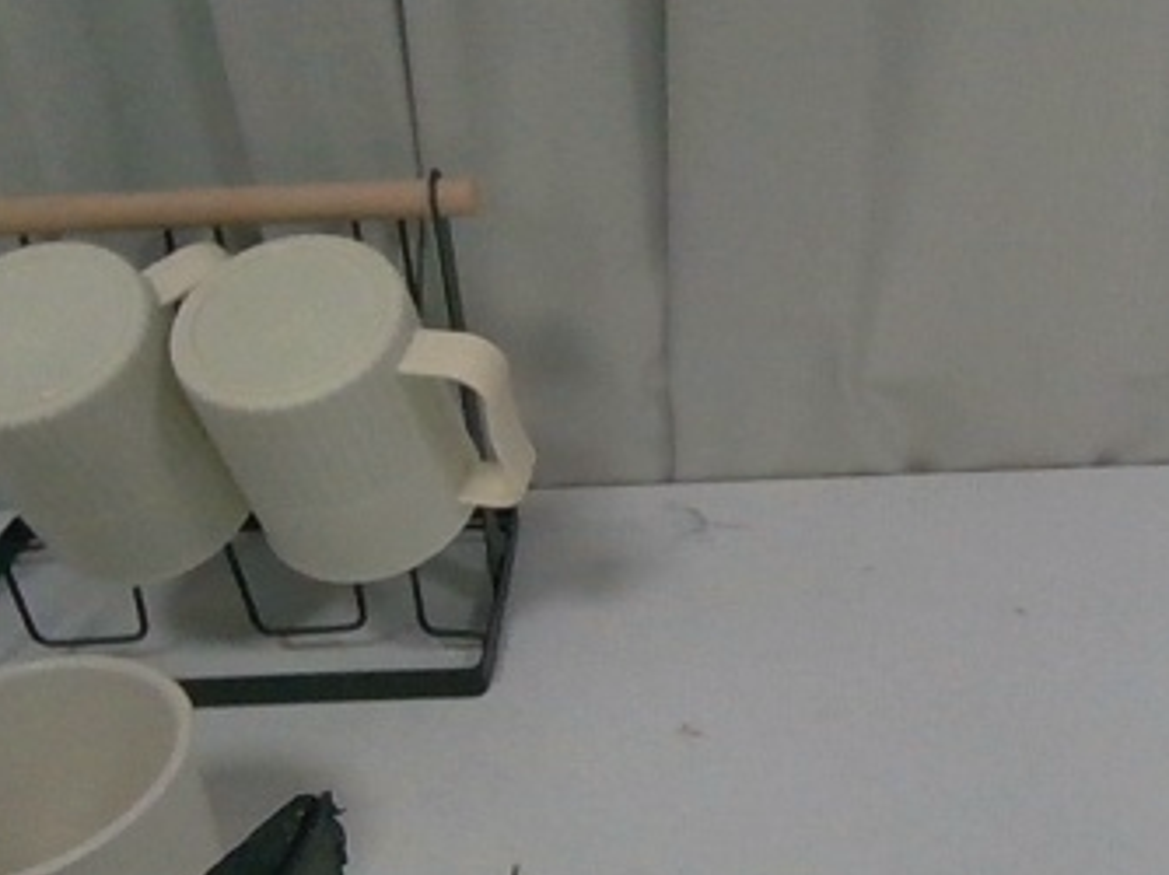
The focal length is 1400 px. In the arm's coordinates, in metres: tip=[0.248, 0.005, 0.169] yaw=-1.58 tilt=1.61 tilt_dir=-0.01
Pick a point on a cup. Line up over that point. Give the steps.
Cup: at (313, 376)
Spot straight below the gripper: below the picture
Offset right in the picture: about -0.141 m
Offset up in the picture: about 0.308 m
Picture right, in the arm's axes = (cos(yaw), sin(yaw)) = (cos(-1.58), sin(-1.58)) = (-0.009, -1.000)
Picture up, in the arm's axes = (-sin(yaw), cos(yaw)) = (1.000, -0.009)
Move = offset right * picture right + offset up * picture up = -0.141 * (-0.009, -1.000) + 0.308 * (1.000, -0.009) = (0.309, 0.138) m
Target = tip + move = (0.248, 0.005) + (0.309, 0.138) = (0.557, 0.143) m
Length of the move = sqrt(0.309^2 + 0.138^2) = 0.338 m
Lined up already (within 0.02 m)? 0.338 >= 0.02, so no
